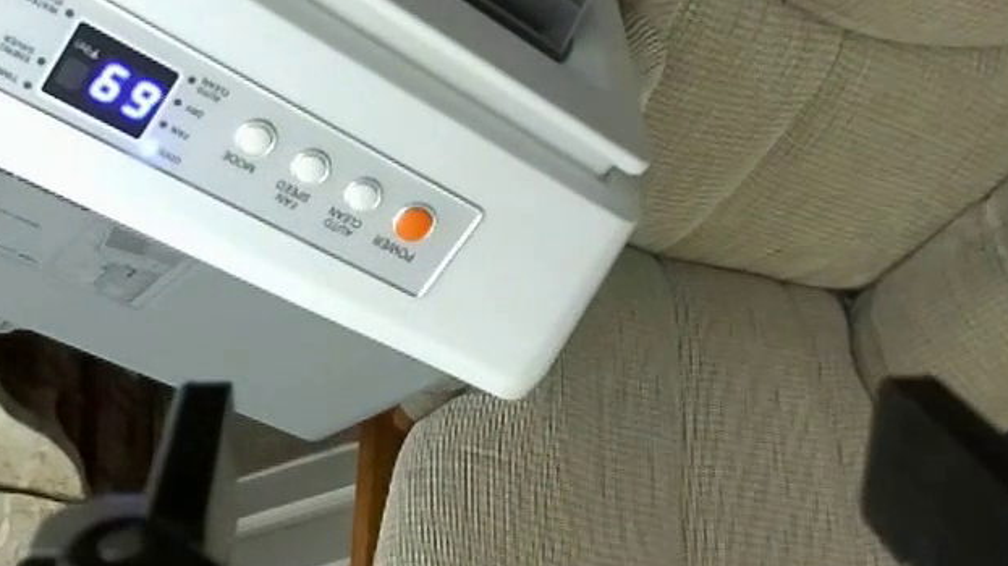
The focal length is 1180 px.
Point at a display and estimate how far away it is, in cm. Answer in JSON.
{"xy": [107, 78], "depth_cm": 42.8}
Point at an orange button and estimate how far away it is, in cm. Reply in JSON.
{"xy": [416, 220], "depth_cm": 48.5}
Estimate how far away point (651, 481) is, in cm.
96.6
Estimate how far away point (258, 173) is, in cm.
46.0
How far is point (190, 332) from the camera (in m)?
0.552
